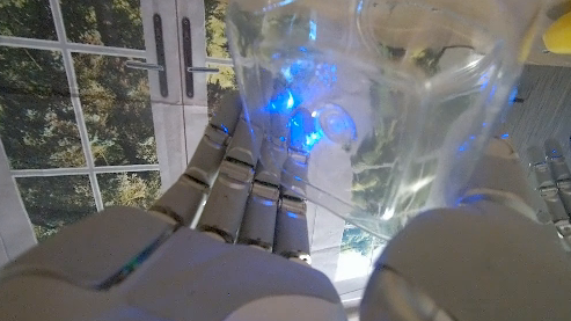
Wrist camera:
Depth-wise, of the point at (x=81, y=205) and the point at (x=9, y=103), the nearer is the point at (x=9, y=103).
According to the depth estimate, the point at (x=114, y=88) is 47.1 centimetres from the camera.
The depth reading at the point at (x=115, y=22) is 44.5 centimetres.
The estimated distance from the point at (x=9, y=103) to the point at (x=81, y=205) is 18.8 centimetres.
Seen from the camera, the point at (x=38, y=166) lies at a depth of 46.8 centimetres.
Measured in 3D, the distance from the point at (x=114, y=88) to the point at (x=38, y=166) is 18.5 centimetres.
